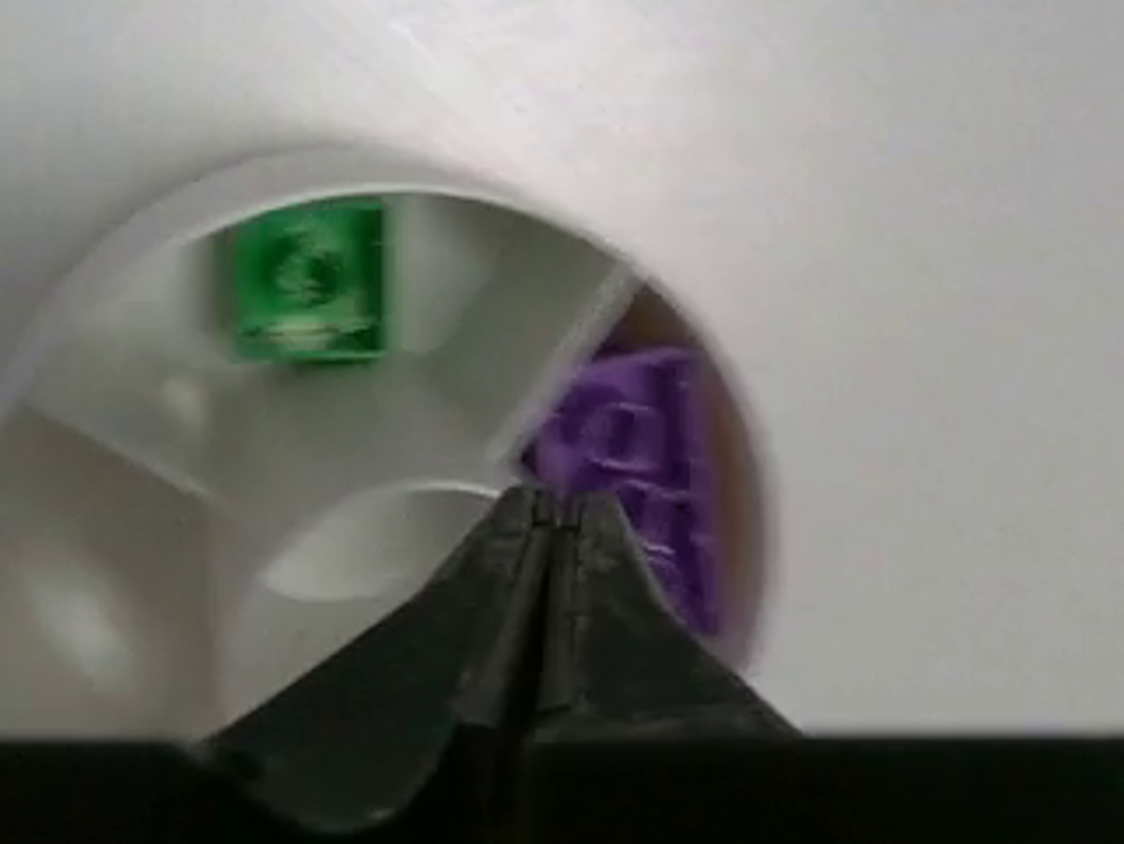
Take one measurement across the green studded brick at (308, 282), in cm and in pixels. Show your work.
True span ≈ 3.0 cm
Edges: (226, 286), (384, 279)
Span in pixels = sqrt((384 - 226)^2 + (286 - 279)^2) = 158 px
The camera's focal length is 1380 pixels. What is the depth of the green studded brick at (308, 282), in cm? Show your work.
Depth = focal length * true span / span in pixels = 1380 * 3.0 / 158 = 26.2 cm
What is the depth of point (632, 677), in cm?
9.2
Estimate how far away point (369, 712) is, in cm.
8.6
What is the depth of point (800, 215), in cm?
35.5
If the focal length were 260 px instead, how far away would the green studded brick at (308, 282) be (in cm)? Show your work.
Depth = focal length * true span / span in pixels = 260 * 3.0 / 158 = 4.9 cm
